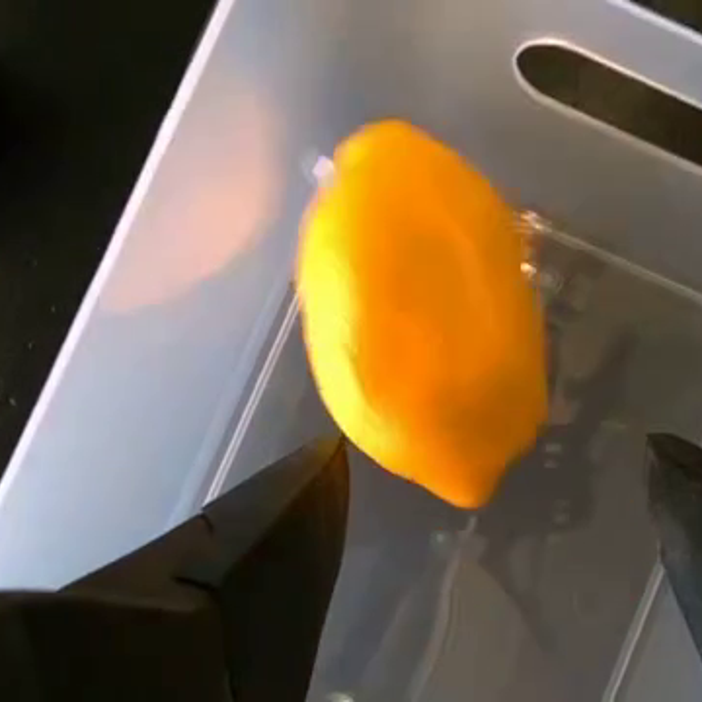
What's the distance between the gripper's fingertips and the yellow lemon located at (414,332)?
Options: 0.028 m | 0.007 m | 0.018 m | 0.012 m
0.028 m
